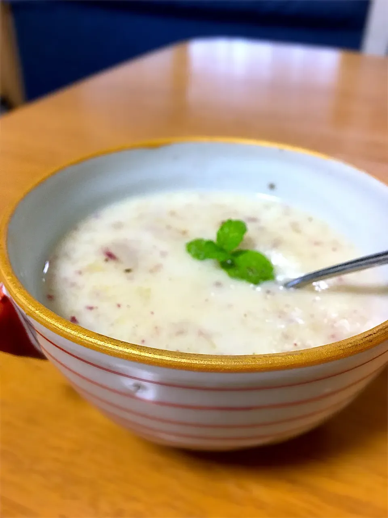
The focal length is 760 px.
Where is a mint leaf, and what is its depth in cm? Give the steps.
Location: (249, 267)
Endpoints: (221, 262), (274, 271)
Size in the image = √((274 - 221)² + (271 - 262)²) = 54 px
Physical size ≈ 1.8 cm
Distance = focal length · physical size / size in the image = 760 · 1.8 / 54 = 25.3 cm
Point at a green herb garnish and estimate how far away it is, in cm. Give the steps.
Location: (231, 256)
Endpoints: (194, 239), (274, 276)
Size in the image = √((274 - 194)² + (276 - 239)²) = 88 px
Physical size ≈ 3.0 cm
Distance = focal length · physical size / size in the image = 760 · 3.0 / 88 = 25.9 cm
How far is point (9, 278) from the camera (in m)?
0.206
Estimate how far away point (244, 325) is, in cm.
23.2
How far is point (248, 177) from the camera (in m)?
0.299
